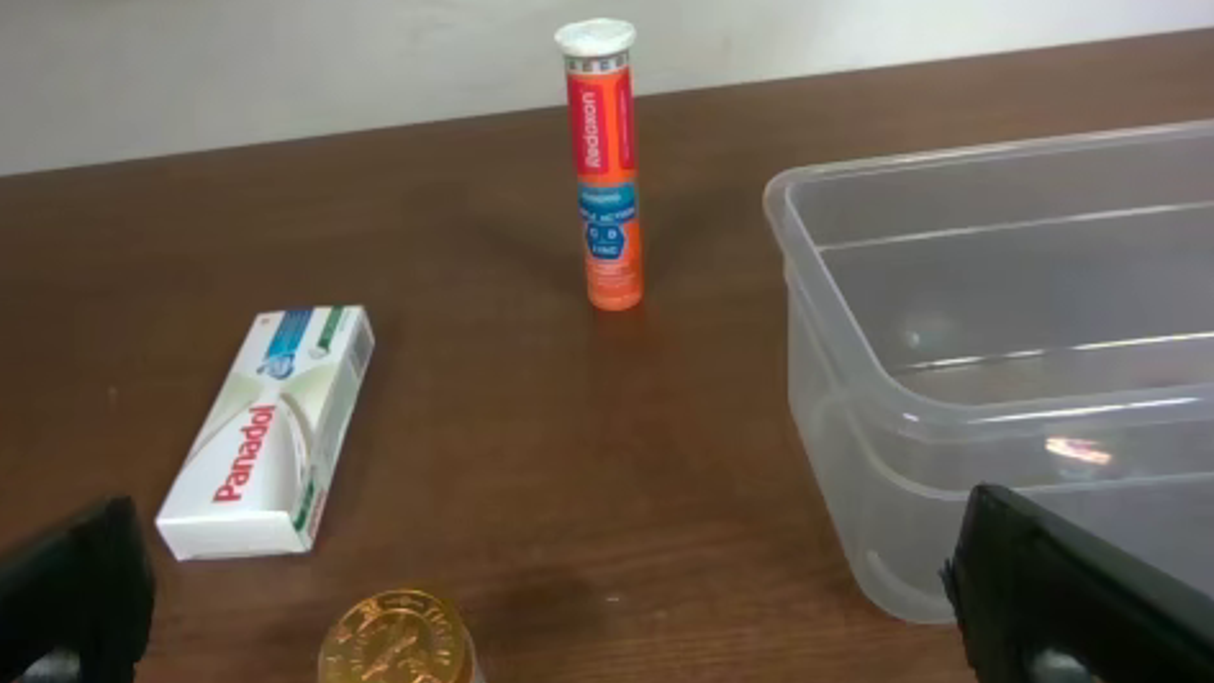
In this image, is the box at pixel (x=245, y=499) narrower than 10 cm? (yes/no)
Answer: yes
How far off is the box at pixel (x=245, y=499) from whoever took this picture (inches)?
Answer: It's 11.6 in away.
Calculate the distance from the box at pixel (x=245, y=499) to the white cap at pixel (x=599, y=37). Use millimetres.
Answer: It comes to 220 mm.
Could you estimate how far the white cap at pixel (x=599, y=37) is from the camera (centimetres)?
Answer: Around 33.9 cm.
